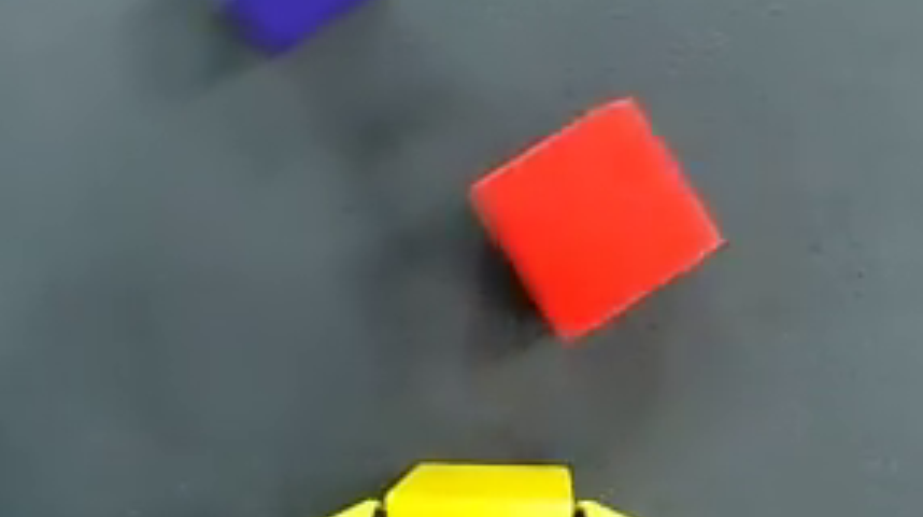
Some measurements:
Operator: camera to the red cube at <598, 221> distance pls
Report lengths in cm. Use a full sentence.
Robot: In camera coordinates, the red cube at <598, 221> has a depth of 10.7cm.
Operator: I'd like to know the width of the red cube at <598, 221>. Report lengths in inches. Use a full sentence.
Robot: The width of the red cube at <598, 221> is 1.2in.
